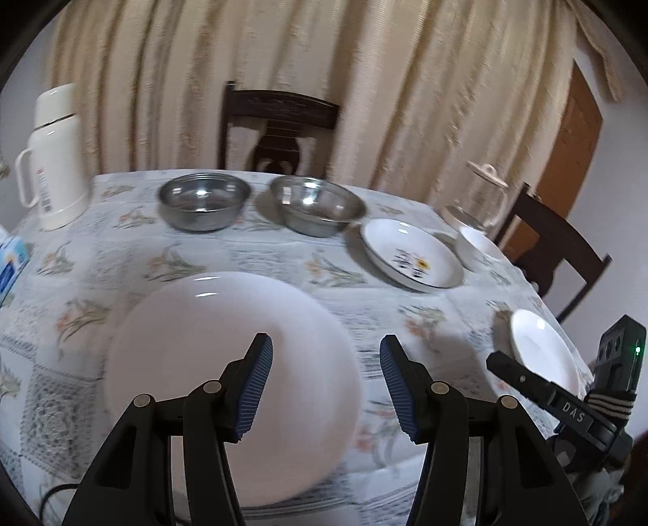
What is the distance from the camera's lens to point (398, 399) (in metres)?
0.084

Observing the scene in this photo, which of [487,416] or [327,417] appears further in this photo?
[327,417]

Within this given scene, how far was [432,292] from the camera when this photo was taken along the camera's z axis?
34.8 cm

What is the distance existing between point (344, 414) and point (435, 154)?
94.7 cm

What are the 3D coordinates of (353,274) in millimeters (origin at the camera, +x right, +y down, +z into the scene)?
(38, 0, 333)

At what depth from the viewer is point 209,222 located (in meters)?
0.293

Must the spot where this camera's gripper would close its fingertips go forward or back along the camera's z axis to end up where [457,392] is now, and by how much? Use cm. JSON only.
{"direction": "back", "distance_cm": 6.1}

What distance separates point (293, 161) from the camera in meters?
0.749

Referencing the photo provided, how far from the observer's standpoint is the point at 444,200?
2.911ft

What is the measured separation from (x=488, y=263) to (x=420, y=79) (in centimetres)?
63.0

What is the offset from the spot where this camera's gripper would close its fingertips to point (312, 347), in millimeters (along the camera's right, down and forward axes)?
(-10, 31, 89)

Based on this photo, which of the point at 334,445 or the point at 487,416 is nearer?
the point at 487,416

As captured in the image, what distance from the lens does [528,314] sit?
33.1 cm

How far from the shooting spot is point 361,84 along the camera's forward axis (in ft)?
1.791

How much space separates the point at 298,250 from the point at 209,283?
0.482 ft

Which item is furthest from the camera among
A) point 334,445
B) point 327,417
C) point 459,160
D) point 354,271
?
point 459,160

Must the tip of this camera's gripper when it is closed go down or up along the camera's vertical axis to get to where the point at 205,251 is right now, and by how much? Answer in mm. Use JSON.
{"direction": "up", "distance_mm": 65}

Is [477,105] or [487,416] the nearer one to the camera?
[487,416]

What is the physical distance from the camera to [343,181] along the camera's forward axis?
743mm

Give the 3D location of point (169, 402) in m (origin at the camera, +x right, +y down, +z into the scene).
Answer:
(-0.054, 0.045, 0.066)

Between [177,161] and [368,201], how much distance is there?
58.0cm

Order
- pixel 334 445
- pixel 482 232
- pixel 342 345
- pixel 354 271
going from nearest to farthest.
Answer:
pixel 334 445 < pixel 342 345 < pixel 354 271 < pixel 482 232

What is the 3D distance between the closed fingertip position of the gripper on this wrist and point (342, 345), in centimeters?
8.5

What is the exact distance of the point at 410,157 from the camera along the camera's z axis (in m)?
0.866

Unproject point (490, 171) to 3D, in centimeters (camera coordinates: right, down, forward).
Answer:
(44.9, -28.0, 52.5)

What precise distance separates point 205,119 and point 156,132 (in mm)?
160

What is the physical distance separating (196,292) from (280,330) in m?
0.090
